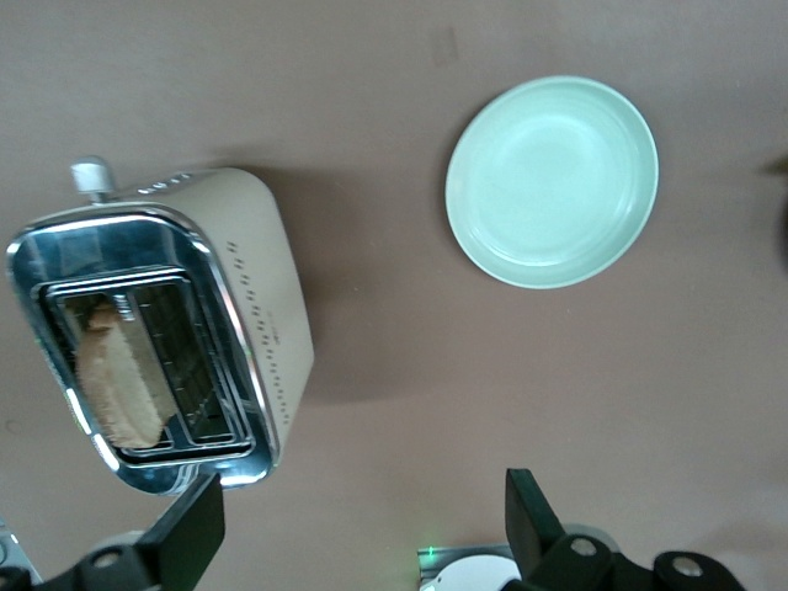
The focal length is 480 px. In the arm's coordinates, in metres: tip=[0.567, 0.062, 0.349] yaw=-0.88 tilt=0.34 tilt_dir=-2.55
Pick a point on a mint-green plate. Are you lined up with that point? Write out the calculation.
Mint-green plate: at (550, 181)
Where the gripper would land: (398, 216)
Gap right in the picture ≈ 0.151 m
Gap up in the picture ≈ 0.034 m
Picture right, in the arm's axes = (cos(yaw), sin(yaw)) = (cos(-0.88), sin(-0.88)) = (0.637, -0.771)
Picture up, in the arm's axes = (-sin(yaw), cos(yaw)) = (0.771, 0.637)
Move = gap right · picture right + gap up · picture up = 0.151 · (0.637, -0.771) + 0.034 · (0.771, 0.637) = (0.122, -0.095) m
New position = tip + move = (0.567, 0.062) + (0.122, -0.095) = (0.689, -0.033) m
Distance to move = √(0.122² + (-0.095)²) = 0.155 m
Lined up (within 0.02 m)? 0.155 ≥ 0.02, so no
